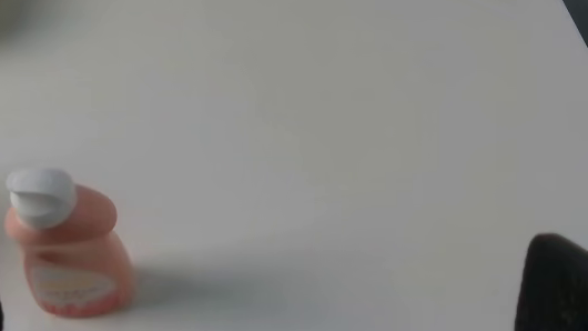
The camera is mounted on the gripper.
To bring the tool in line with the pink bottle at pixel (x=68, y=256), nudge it left.
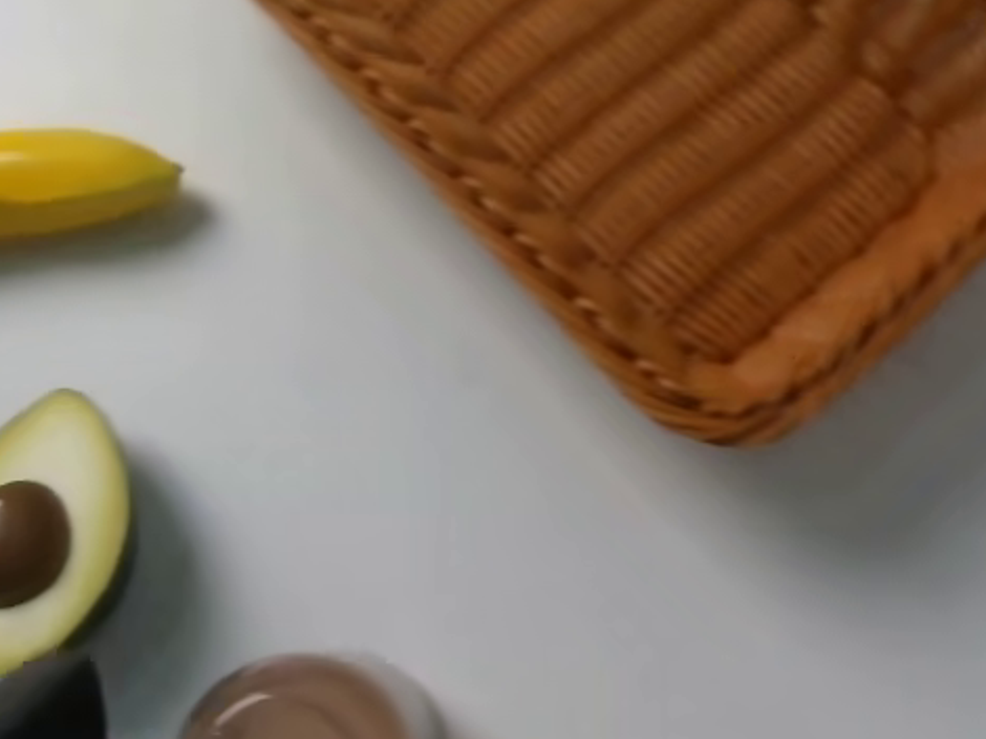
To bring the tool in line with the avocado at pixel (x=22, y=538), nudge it left.
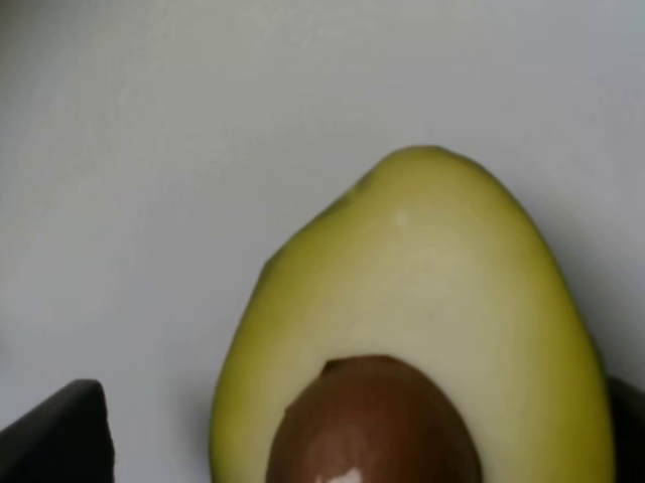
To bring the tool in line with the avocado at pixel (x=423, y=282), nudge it right.
